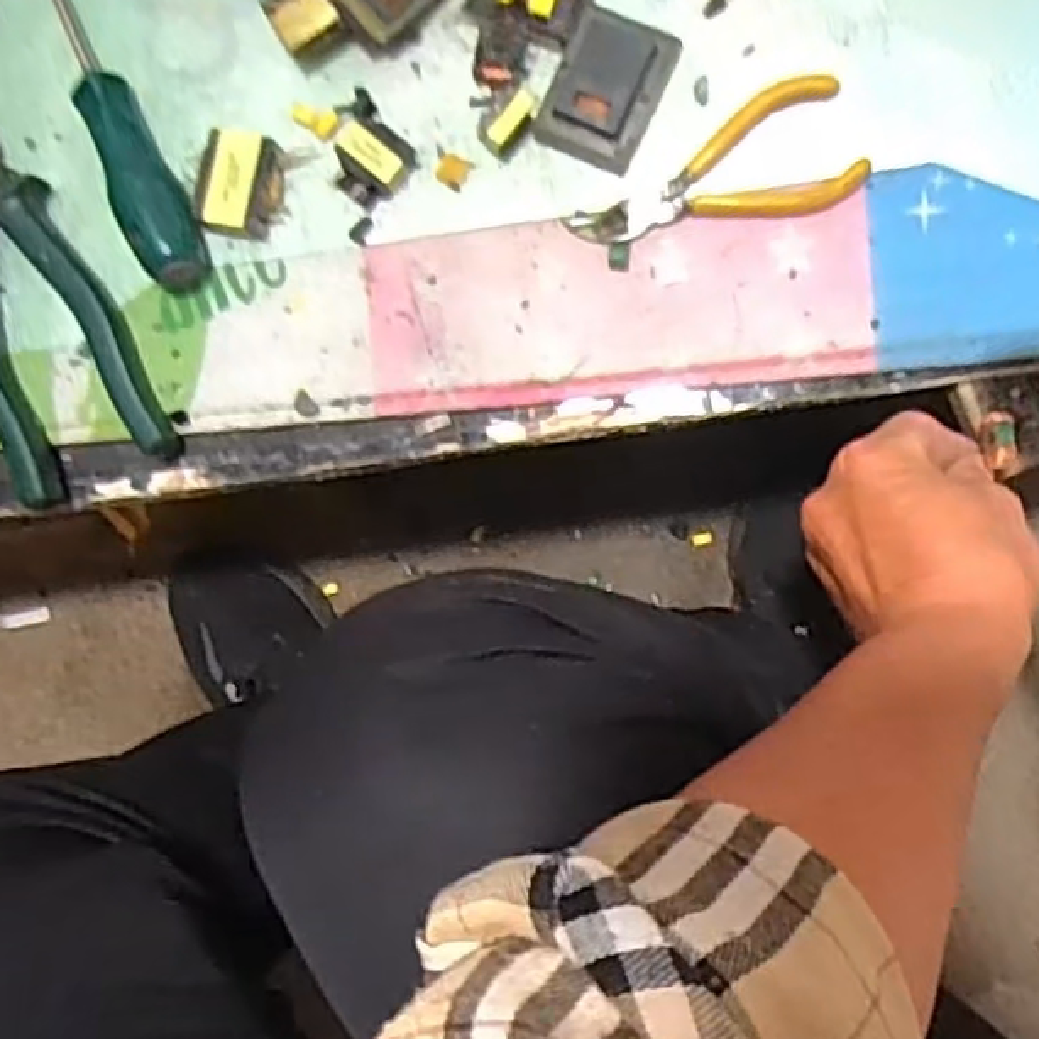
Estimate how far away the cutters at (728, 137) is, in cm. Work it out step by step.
Edge pixels: (564, 224), (870, 162)
True size ~ 12.5 cm
Size in pixels = sqrt((870 - 564)**2 + (224 - 162)**2) = 312 px
Focal length ~ 1040 px
Depth = focal length * true size / size in pixels = 1040 * 12.5 / 312 = 41.7 cm
